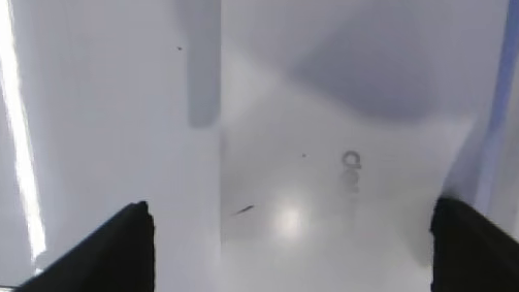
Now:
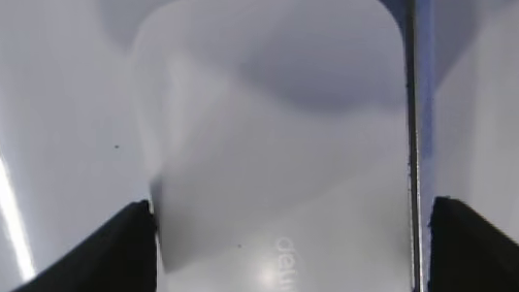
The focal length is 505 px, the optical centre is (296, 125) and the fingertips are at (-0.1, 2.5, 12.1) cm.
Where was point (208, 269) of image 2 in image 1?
[265, 179]
